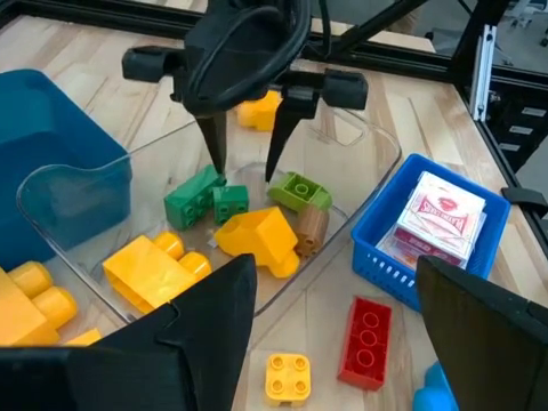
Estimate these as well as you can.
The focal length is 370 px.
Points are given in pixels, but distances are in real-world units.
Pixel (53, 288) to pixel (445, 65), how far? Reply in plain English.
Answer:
The estimated distance from pixel (445, 65) to pixel (53, 288) is 67.8 cm.
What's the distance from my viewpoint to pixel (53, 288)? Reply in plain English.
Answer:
Looking through the camera, pixel (53, 288) is about 28.5 cm away.
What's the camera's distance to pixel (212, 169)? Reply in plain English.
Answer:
The distance between the lens and pixel (212, 169) is 37.1 cm.
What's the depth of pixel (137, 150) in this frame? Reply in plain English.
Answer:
The distance between the lens and pixel (137, 150) is 42.4 cm.
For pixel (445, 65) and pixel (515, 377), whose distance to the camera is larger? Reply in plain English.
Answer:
Comparing pixel (445, 65) with pixel (515, 377), the object at greater depth is pixel (445, 65).
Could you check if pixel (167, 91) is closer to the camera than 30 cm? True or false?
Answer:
False.
